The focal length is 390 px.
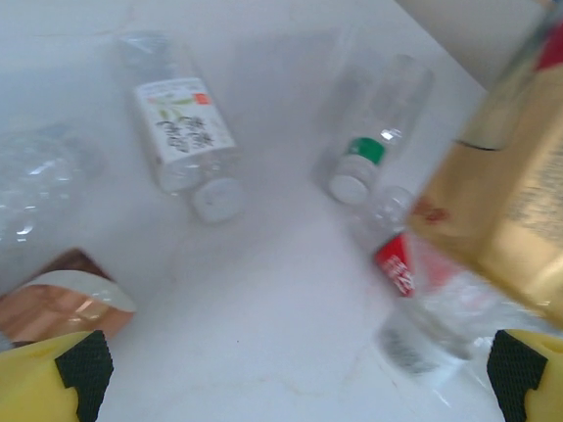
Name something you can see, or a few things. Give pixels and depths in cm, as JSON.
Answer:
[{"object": "gold-labelled bottle", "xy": [535, 178], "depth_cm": 10.9}, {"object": "white-labelled bottle", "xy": [182, 130], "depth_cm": 30.8}]

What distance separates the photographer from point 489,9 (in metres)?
0.589

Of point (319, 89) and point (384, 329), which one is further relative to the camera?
point (319, 89)

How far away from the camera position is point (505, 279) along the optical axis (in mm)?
113

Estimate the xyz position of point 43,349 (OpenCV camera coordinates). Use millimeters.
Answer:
(-51, 29, 83)

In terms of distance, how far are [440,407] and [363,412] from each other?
6.7cm

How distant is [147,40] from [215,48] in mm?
88

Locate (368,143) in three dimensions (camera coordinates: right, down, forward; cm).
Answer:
(8.4, -6.5, 36.7)

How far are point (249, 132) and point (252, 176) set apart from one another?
2.20 inches

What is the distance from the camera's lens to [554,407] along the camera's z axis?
7.1 centimetres

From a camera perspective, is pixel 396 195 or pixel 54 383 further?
pixel 396 195

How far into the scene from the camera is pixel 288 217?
1.158 feet

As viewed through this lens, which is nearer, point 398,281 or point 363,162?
point 398,281

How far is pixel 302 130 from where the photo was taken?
41.9cm

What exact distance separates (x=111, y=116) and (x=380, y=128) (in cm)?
25.6

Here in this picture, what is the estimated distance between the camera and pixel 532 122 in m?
0.112

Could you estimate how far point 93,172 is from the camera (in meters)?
0.320

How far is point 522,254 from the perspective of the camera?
0.111 metres
